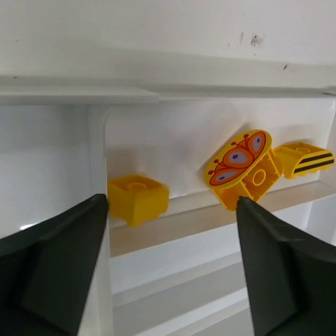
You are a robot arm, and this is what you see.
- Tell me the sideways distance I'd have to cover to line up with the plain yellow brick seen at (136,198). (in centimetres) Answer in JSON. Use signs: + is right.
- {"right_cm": -2.1}
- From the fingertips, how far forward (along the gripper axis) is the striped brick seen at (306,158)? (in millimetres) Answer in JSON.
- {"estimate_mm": 83}
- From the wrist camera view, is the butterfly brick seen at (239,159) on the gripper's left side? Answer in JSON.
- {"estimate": false}
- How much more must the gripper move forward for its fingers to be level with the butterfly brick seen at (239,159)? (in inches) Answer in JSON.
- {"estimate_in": 2.3}
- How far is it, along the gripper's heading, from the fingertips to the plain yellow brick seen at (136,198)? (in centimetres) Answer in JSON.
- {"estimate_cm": 1.3}
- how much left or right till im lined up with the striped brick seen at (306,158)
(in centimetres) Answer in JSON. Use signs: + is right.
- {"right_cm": 11.8}
